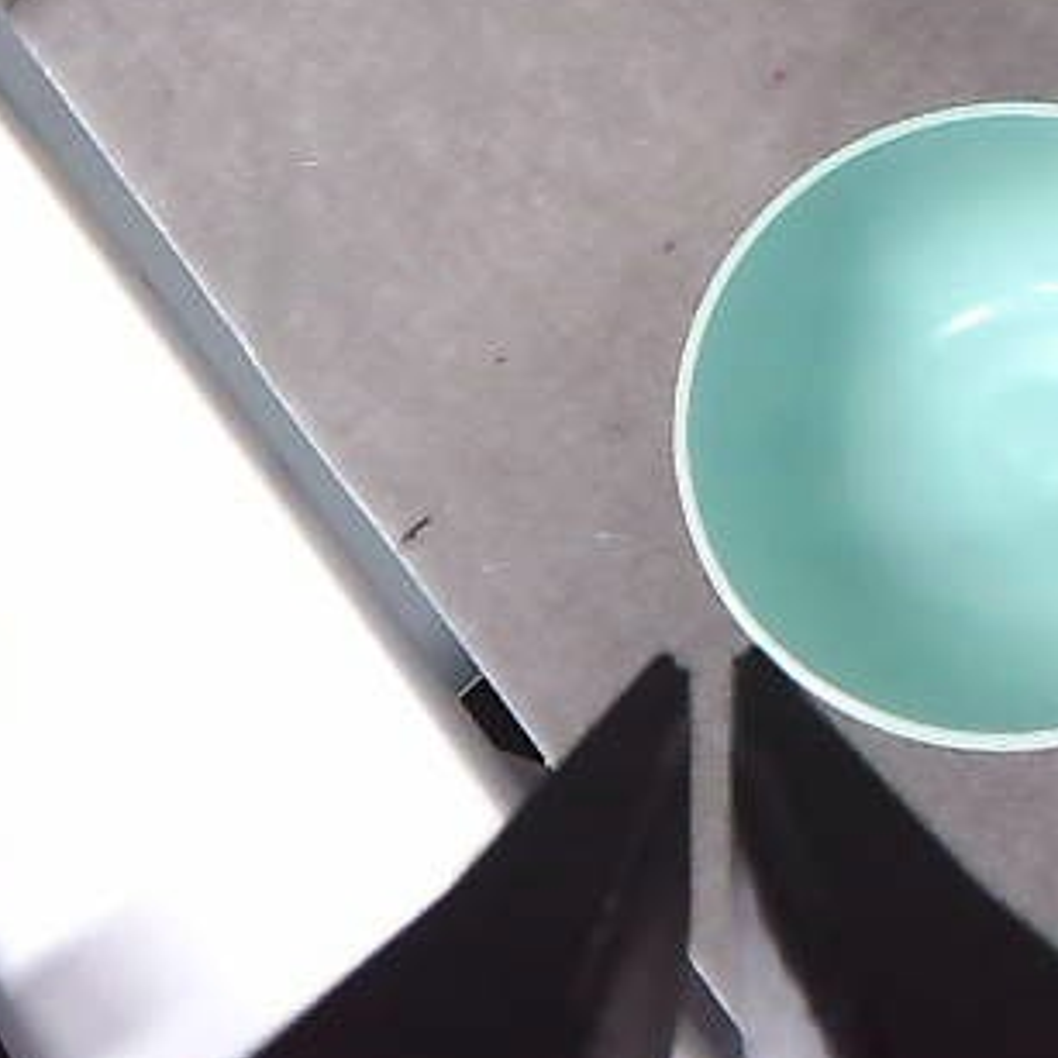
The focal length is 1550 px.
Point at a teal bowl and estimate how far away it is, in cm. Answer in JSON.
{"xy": [1008, 391], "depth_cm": 32.9}
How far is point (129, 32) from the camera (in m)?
0.443
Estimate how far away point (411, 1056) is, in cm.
7.1
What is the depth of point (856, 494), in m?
0.327
